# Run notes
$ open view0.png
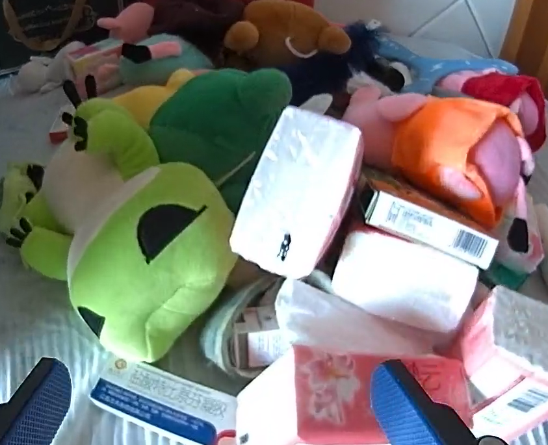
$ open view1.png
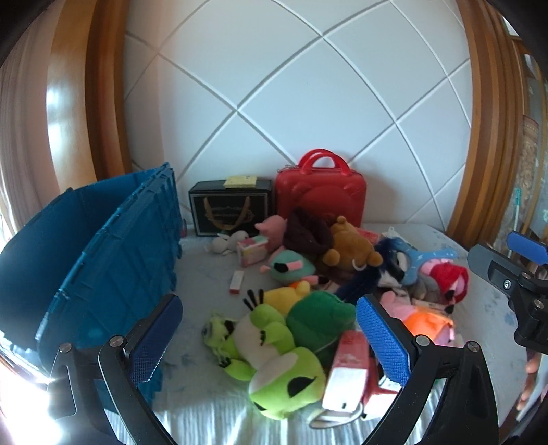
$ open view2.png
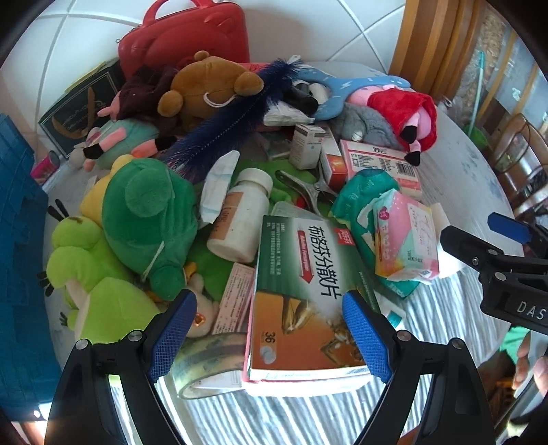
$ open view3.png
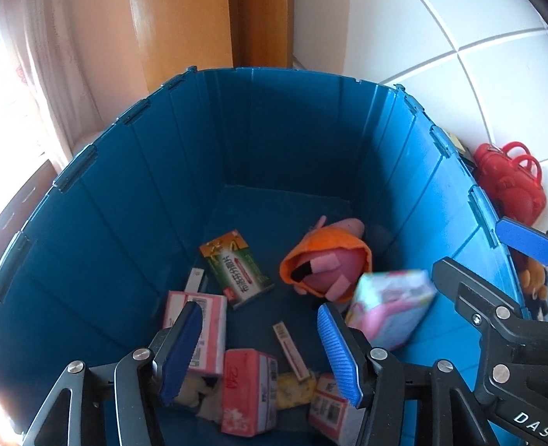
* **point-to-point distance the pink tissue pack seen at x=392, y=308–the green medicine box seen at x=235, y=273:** 0.29 m
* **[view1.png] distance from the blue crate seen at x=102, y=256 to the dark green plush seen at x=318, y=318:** 0.33 m
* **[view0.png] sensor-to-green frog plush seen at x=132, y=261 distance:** 0.22 m
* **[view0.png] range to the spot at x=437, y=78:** 0.53 m
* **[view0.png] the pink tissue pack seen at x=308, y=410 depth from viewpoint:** 0.16 m
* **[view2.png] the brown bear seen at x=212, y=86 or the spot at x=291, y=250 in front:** the spot at x=291, y=250
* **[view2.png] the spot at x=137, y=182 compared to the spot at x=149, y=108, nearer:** the spot at x=137, y=182
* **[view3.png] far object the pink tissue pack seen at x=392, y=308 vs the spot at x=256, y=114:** the spot at x=256, y=114
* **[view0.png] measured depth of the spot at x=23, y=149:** 0.44 m
